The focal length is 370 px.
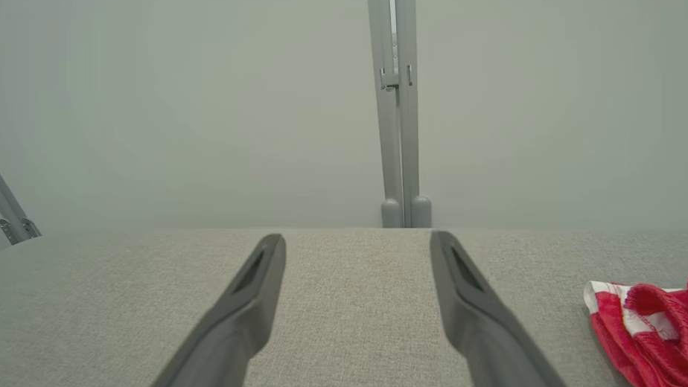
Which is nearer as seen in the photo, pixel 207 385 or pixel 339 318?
pixel 207 385

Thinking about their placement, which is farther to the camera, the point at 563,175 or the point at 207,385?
the point at 563,175

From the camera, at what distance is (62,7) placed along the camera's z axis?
2.169 ft

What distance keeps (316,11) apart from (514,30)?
1.024 ft

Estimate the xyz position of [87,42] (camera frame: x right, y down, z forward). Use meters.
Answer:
(-0.477, -0.281, 0.682)

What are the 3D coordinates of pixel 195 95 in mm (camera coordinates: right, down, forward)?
(-278, -182, 694)

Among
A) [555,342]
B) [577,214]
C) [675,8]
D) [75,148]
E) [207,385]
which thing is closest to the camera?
[207,385]

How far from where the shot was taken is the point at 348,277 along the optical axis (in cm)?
35.0

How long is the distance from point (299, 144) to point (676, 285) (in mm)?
573

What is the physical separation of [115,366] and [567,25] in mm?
713

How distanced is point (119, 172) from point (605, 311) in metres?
0.871

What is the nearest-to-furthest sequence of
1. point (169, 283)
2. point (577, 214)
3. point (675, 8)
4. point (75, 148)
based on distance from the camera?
point (169, 283), point (675, 8), point (577, 214), point (75, 148)

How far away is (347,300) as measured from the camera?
1.044 ft

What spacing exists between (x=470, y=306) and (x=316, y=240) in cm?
35.6

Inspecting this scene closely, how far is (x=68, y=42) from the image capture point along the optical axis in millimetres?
686

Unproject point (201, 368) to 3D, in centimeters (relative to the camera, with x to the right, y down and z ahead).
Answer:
(-2.6, 3.2, 6.5)

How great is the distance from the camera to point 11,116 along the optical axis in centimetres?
77.1

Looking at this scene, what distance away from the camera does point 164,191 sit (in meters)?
0.792

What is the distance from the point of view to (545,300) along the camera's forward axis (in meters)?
0.295

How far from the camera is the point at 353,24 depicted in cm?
60.8

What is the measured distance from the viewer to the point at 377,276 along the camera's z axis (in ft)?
1.130

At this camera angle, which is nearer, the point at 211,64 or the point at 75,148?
the point at 211,64

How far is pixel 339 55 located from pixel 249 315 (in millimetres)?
607
